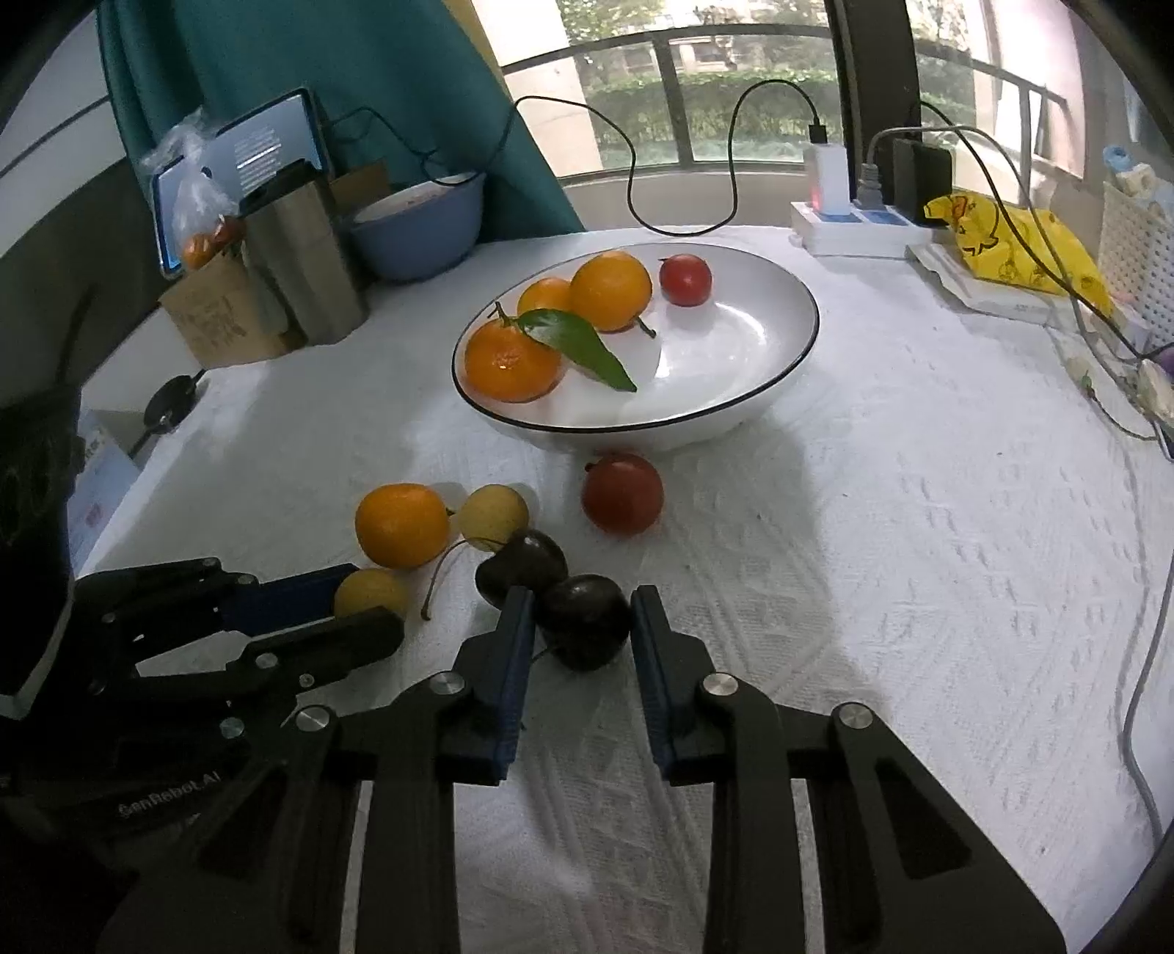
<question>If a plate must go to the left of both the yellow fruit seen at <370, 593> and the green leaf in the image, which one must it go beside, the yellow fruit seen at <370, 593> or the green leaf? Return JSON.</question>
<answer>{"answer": "the yellow fruit"}</answer>
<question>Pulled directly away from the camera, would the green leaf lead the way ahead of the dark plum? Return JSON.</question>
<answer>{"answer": "yes"}</answer>
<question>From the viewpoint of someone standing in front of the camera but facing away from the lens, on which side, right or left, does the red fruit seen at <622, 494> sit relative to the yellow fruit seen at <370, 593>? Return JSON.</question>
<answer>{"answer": "right"}</answer>
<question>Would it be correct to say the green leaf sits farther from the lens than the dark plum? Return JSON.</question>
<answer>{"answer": "yes"}</answer>
